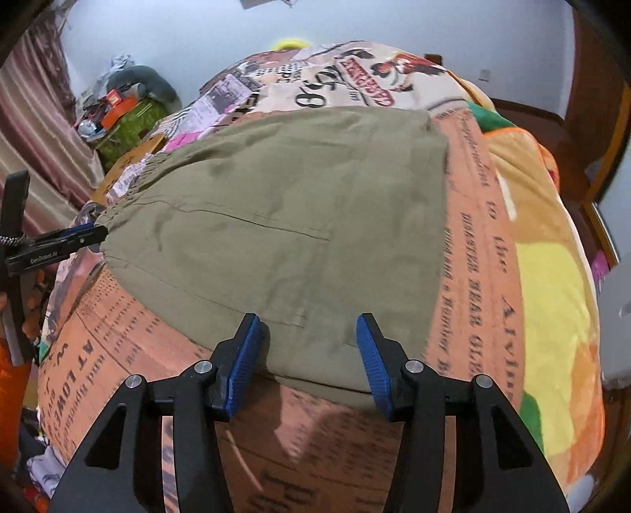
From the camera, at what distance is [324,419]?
0.092m

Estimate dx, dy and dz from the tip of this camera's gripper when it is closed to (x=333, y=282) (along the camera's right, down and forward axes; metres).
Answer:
(0.013, -0.025, 0.006)

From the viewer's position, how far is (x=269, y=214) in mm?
169

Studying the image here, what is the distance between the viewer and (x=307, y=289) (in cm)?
13.2

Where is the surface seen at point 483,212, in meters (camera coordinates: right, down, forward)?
(0.163, -0.046, 0.181)

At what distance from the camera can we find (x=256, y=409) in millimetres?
95

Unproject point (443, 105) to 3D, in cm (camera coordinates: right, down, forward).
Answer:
(20.5, -23.9, 27.2)

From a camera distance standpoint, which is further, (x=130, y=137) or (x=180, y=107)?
(x=180, y=107)

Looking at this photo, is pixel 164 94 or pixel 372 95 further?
pixel 164 94

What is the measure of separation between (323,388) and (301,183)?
0.147 metres

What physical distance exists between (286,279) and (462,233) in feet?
0.486

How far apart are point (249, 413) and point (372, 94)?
18.20 inches

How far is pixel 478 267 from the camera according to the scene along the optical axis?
15.1cm

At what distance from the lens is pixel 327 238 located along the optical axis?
0.151 m

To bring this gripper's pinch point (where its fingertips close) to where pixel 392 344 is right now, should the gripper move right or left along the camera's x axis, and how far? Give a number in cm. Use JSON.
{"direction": "right", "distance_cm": 3.2}

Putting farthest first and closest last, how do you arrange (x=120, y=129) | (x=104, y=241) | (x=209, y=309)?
(x=120, y=129) → (x=104, y=241) → (x=209, y=309)

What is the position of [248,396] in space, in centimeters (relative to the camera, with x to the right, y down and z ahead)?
(-2.8, 6.3, 10.0)

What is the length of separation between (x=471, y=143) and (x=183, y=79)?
1.789 m

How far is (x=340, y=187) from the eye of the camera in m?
0.178

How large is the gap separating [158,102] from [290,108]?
5.384ft

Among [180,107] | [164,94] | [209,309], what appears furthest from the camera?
[180,107]

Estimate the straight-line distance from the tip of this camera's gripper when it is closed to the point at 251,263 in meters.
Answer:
0.052

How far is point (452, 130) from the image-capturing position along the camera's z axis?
253 millimetres

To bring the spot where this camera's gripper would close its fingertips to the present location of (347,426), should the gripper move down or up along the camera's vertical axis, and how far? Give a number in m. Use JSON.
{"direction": "down", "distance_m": 0.036}

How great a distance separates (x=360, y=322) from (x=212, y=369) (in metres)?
0.069

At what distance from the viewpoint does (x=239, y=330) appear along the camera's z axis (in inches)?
3.87

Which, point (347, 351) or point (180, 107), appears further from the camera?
point (180, 107)
